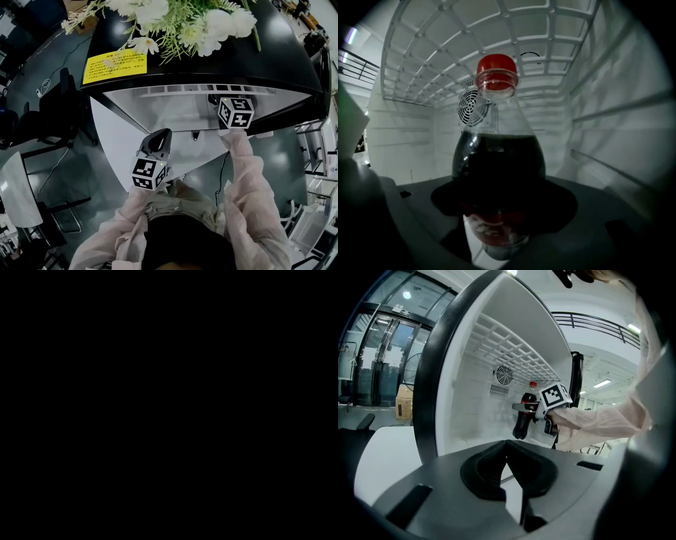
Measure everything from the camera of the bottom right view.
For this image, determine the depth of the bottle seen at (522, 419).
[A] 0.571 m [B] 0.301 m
[B] 0.301 m
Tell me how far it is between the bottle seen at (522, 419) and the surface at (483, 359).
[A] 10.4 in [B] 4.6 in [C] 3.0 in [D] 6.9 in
[A] 10.4 in
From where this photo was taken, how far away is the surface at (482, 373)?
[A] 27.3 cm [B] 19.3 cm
[A] 27.3 cm
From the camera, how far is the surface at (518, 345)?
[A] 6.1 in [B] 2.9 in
[A] 6.1 in
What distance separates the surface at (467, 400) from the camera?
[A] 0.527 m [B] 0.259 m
[B] 0.259 m
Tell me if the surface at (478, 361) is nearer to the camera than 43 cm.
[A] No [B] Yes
[B] Yes
